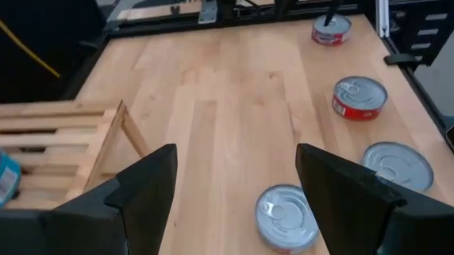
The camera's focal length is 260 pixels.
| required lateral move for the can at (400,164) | right |
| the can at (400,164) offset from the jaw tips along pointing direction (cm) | 21.7 |
